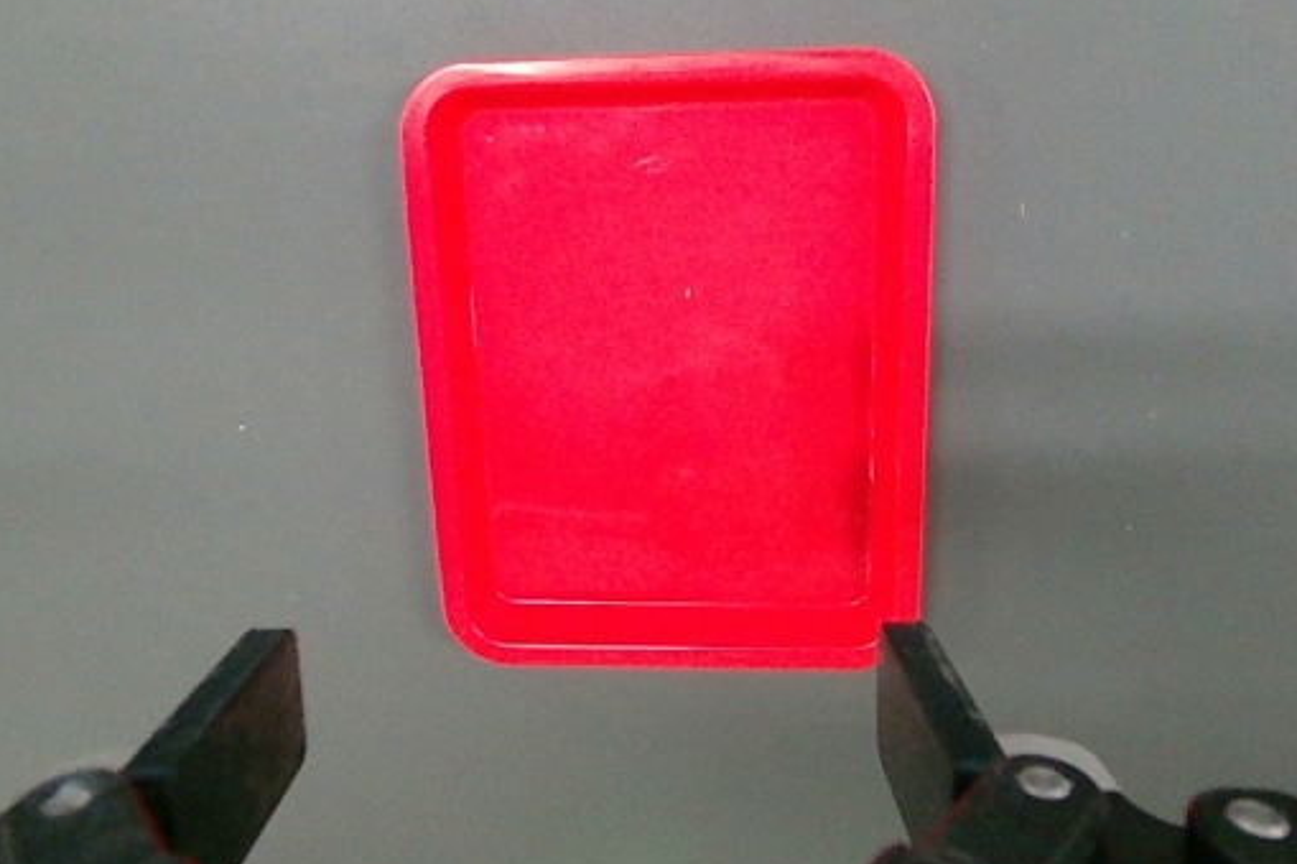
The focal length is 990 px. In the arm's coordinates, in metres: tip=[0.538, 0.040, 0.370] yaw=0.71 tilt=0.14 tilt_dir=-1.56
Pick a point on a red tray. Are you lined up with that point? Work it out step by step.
Red tray: at (442, 355)
Spot straight below the gripper: (698, 298)
Error right in the image ≈ -0.138 m
Error up in the image ≈ -0.028 m
Image right, in the arm's axes = (cos(yaw), sin(yaw)) = (cos(0.71), sin(0.71)) = (0.758, 0.652)
Image up, in the arm's axes = (-sin(yaw), cos(yaw)) = (-0.652, 0.758)
Move = error right × image right + error up × image up = -0.138 × (0.758, 0.652) + (-0.028) × (-0.652, 0.758) = (-0.086, -0.111) m
Target = tip + move = (0.538, 0.040) + (-0.086, -0.111) = (0.452, -0.071) m
Distance to move = √((-0.086)² + (-0.111)²) = 0.140 m
Lined up (within 0.02 m)? 0.140 ≥ 0.02, so no
